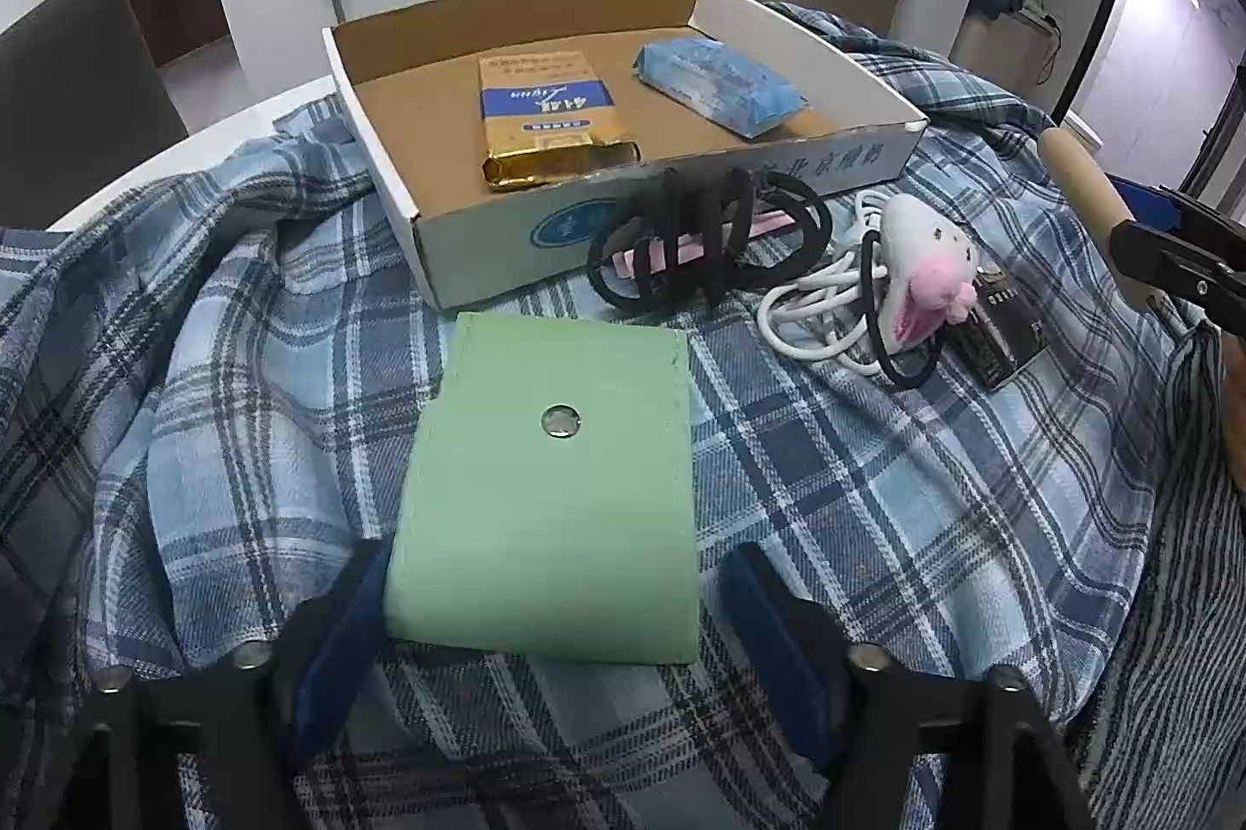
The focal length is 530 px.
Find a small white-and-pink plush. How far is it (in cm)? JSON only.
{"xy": [923, 267], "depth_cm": 12.4}
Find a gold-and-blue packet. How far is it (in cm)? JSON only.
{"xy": [545, 113], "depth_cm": 18.6}
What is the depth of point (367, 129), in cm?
14.2
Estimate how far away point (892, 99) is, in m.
0.19
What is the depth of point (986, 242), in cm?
19.5
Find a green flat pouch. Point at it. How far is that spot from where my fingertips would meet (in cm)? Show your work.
Where the fingertips would meet: at (559, 546), depth ≈ 13.1 cm
Green flat pouch: at (553, 482), depth ≈ 12.3 cm
Forward = object depth − fingertip depth = 12.3 − 13.1 = -0.8 cm
Right of the fingertips ≈ -0.1 cm
Down from the fingertips ≈ -1.7 cm
Straight-line distance = √(forward² + right² + down²) = √((-0.8)² + (-0.1)² + (-1.7)²) = 1.9 cm
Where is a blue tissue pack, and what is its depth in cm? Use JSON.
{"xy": [717, 83], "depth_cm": 20.8}
